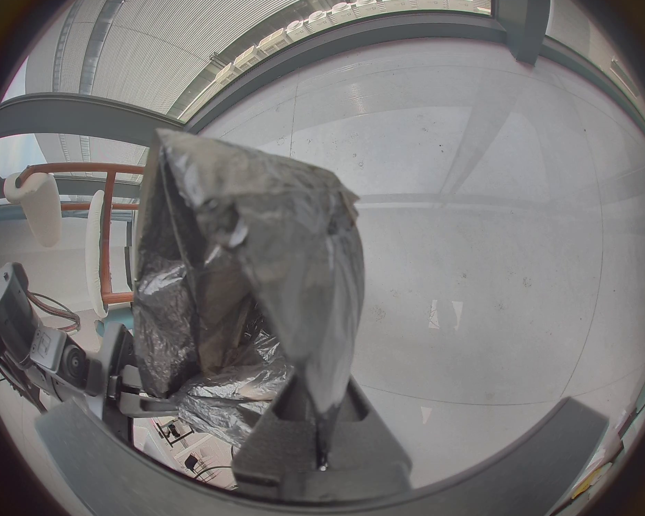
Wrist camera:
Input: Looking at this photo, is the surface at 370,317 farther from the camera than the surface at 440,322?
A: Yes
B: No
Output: A
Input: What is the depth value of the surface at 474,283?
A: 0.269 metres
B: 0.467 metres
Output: A
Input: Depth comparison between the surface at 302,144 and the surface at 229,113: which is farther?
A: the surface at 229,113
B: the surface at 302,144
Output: A
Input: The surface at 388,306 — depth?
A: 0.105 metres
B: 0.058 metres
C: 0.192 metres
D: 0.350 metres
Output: D
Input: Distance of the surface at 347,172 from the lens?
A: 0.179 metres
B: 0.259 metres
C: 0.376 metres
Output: C
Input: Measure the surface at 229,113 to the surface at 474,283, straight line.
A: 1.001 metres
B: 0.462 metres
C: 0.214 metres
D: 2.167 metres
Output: A
